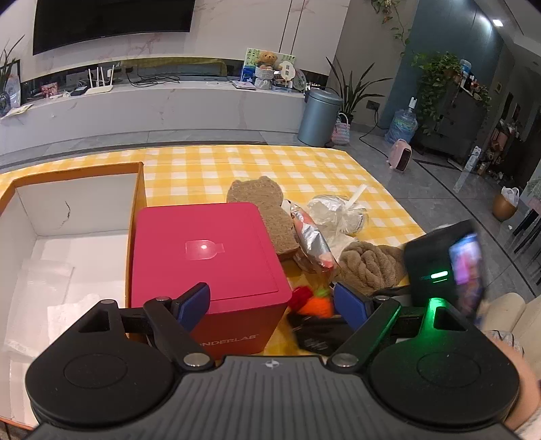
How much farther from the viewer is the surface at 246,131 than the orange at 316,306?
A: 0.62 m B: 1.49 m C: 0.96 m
B
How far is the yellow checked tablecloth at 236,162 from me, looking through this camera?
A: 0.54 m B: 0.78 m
A
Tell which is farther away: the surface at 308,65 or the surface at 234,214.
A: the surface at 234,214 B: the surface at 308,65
B
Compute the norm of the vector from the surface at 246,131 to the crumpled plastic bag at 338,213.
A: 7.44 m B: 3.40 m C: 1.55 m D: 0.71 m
C
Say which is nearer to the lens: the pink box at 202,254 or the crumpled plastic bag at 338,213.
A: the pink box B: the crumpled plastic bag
A
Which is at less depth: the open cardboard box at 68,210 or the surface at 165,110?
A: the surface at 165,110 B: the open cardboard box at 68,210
B
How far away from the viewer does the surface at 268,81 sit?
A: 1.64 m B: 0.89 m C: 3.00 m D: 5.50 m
A
